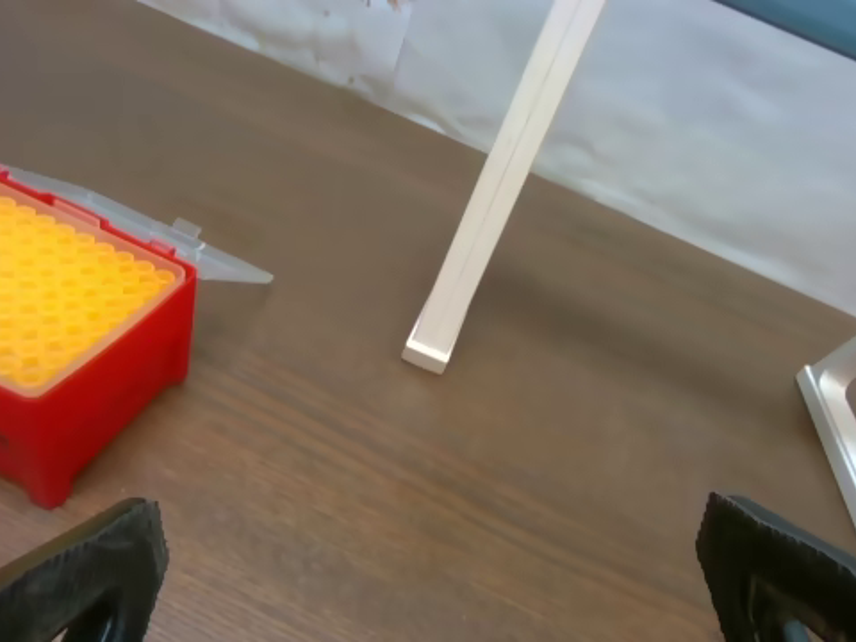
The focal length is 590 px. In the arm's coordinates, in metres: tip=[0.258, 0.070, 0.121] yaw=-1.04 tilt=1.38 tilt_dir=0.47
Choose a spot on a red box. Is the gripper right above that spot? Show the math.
Red box: pixel (27, 436)
Going straight down, the gripper lands: below the image
Offset right in the image ≈ -0.106 m
Offset up in the image ≈ 0.060 m
Image right, in the arm's axes = (cos(yaw), sin(yaw)) = (cos(-1.04), sin(-1.04)) = (0.506, -0.862)
Image up, in the arm's axes = (-sin(yaw), cos(yaw)) = (0.862, 0.506)
Move = offset right × image right + offset up × image up = -0.106 × (0.506, -0.862) + 0.060 × (0.862, 0.506) = (-0.002, 0.122) m
Target = tip + move = (0.258, 0.070) + (-0.002, 0.122) = (0.256, 0.192) m
Distance to move = √((-0.002)² + 0.122²) = 0.122 m
Lined up (within 0.02 m)? 0.122 ≥ 0.02, so no
